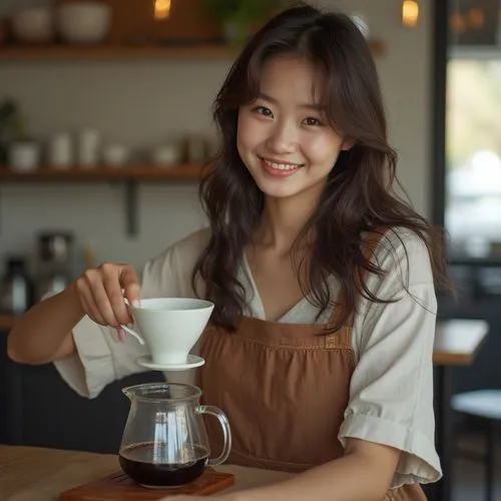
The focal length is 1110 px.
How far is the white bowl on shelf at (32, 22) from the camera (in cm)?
476.2
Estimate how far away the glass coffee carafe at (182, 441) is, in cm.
144.6
